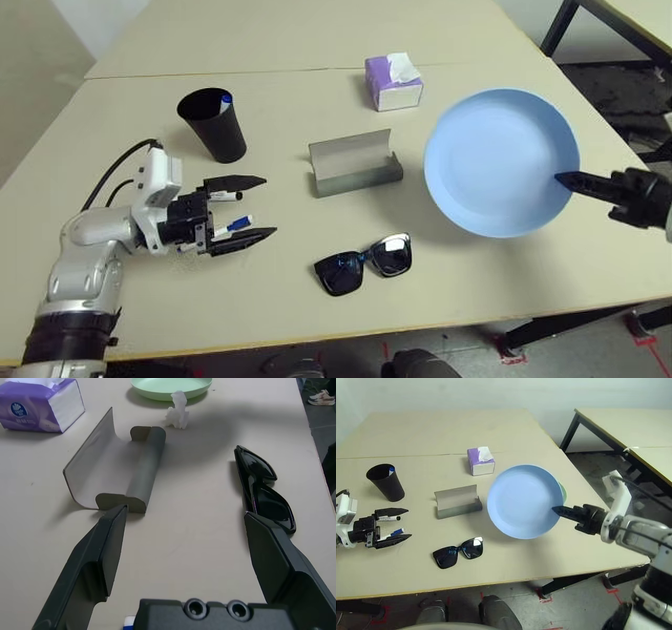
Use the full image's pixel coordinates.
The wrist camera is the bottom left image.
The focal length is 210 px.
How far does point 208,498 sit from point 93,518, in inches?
about 5.3 in

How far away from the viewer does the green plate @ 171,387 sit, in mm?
about 483 mm

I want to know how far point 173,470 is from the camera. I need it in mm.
about 288 mm

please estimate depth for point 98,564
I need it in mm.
about 79 mm

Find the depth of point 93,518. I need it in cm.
about 23.2 cm

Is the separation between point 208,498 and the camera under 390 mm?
yep

